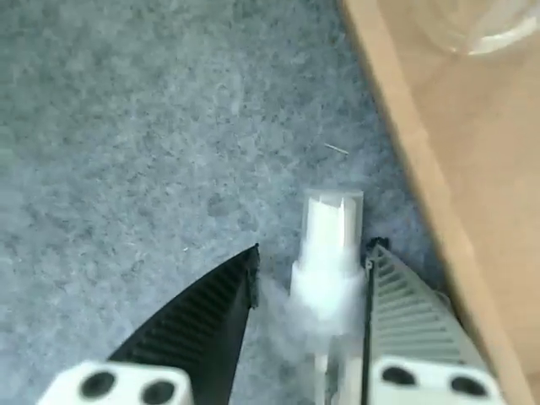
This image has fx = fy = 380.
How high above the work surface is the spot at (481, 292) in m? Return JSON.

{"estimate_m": 0.04}

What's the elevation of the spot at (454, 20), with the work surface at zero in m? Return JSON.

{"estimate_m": 0.00}

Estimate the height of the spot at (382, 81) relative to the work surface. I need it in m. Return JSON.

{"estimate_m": 0.04}

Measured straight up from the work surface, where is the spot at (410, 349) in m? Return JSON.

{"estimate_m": 0.04}

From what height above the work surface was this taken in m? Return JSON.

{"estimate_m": 0.12}

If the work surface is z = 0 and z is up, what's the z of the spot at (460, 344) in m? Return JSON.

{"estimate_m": 0.04}

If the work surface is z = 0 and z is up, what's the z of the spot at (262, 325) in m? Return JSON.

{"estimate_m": 0.00}

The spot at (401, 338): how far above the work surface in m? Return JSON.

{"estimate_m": 0.04}

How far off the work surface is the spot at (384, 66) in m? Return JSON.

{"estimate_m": 0.04}

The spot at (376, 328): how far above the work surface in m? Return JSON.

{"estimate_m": 0.04}

